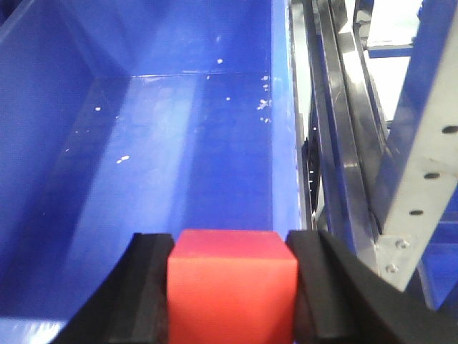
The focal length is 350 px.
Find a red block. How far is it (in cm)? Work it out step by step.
Position in the image: (232, 286)
Edges: (167, 287), (296, 287)
Apparent span = 296 - 167 = 129 px
Actual span ≈ 3.1 cm
Depth = focal length × actual span / apparent span = 350 × 3.1 / 129 = 8.4 cm
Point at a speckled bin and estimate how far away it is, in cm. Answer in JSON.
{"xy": [283, 142], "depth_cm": 28.2}
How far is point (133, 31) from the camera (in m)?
0.54
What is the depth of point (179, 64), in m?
0.60
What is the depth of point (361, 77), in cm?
56.8
